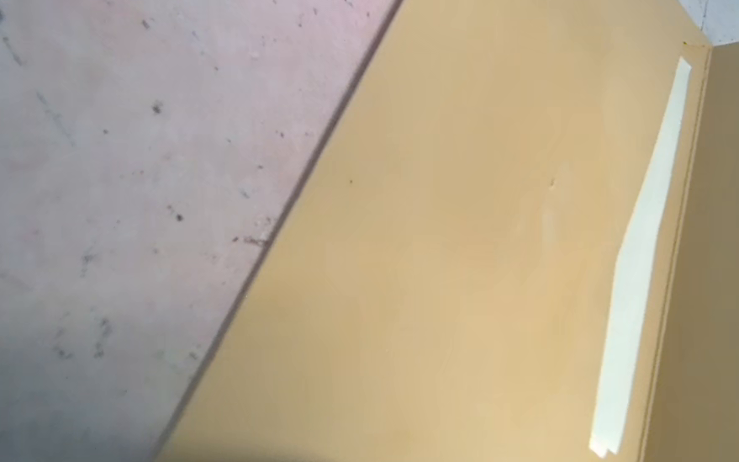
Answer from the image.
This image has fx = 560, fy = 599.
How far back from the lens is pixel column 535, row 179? 5.7 inches
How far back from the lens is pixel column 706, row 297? 6.3 inches
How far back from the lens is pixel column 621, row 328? 6.0 inches
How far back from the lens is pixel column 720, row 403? 5.7 inches
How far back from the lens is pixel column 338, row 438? 4.0 inches
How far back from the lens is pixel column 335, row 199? 4.4 inches
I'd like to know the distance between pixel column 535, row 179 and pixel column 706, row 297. 2.5 inches
